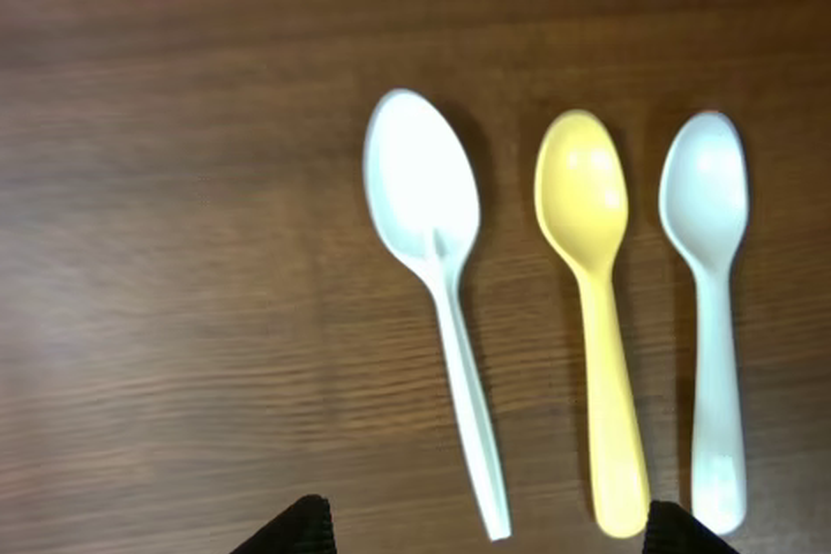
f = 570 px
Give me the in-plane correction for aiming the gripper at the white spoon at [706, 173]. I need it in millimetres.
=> Go 79 mm right and 32 mm up.
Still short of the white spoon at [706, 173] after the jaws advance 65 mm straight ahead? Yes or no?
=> yes
